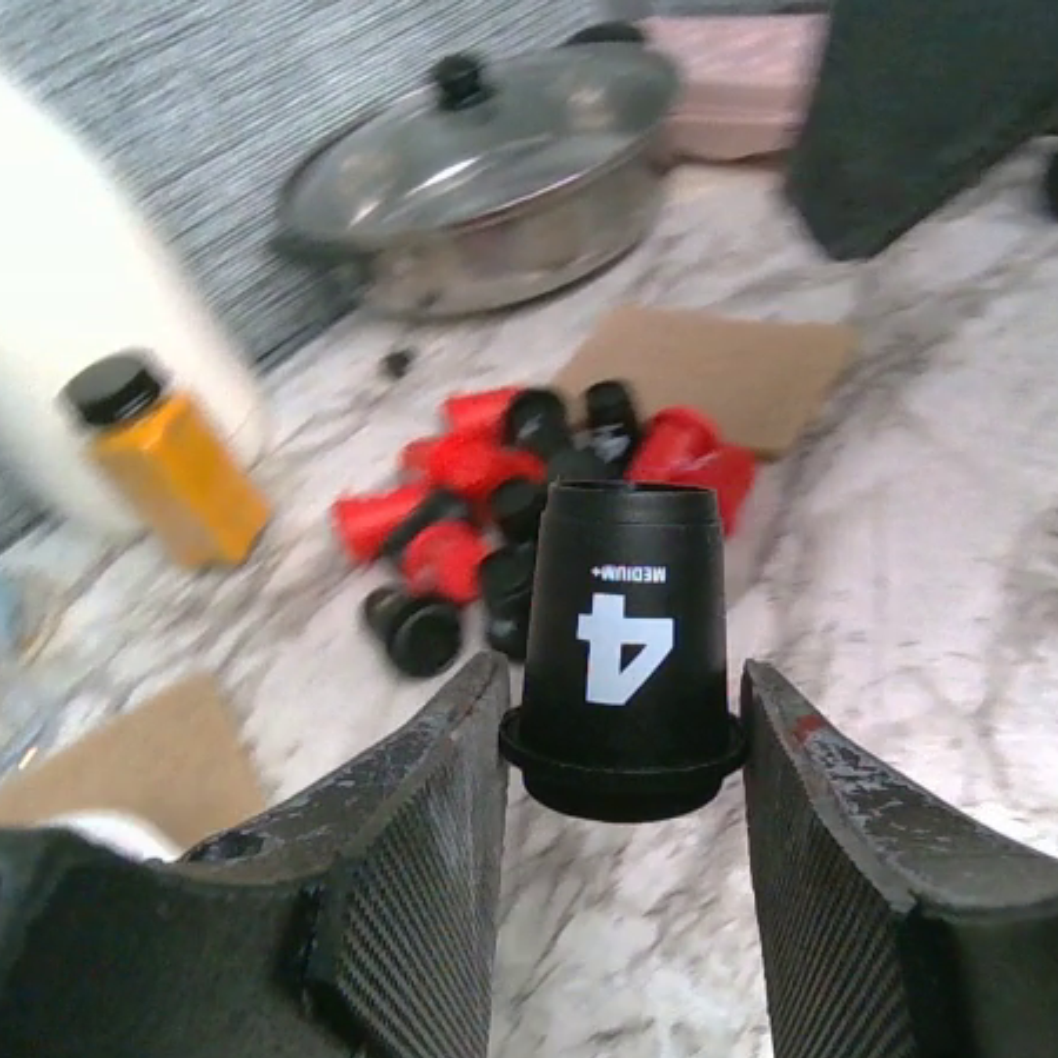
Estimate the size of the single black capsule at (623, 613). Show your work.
True span ≈ 4.4 cm
Edge pixels: (623, 485), (623, 821)
Apparent span = 821 − 485 = 336 px
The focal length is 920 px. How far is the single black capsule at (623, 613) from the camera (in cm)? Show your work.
Distance = focal length × true span ÷ apparent span = 920 × 4.4 ÷ 336 = 12.0 cm
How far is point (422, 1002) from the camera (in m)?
0.083
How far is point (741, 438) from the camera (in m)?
0.431
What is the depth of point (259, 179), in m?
0.636
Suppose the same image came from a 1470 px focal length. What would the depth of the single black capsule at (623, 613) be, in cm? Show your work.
Distance = focal length × true span ÷ apparent span = 1470 × 4.4 ÷ 336 = 19.3 cm
